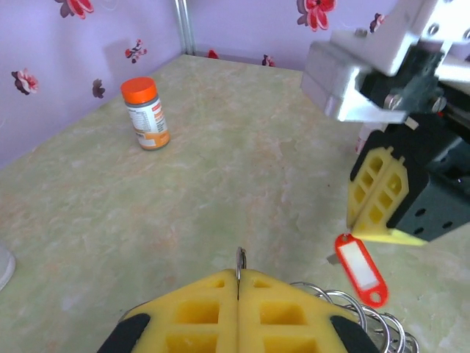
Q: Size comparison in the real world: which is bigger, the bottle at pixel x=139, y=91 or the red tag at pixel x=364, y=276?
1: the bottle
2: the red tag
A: 1
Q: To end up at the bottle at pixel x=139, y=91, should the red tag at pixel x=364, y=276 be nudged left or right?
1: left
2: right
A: 1
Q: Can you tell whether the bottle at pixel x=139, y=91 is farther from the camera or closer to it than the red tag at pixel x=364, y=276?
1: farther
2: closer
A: 1
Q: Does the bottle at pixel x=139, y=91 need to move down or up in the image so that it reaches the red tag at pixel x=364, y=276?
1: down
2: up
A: 1
